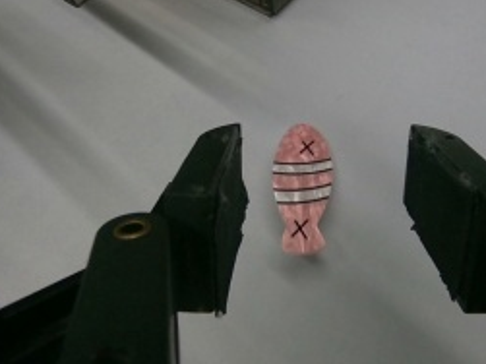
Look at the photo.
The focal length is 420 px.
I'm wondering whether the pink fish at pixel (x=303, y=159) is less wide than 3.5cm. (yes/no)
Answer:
Yes
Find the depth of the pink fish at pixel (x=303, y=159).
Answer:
16.1cm
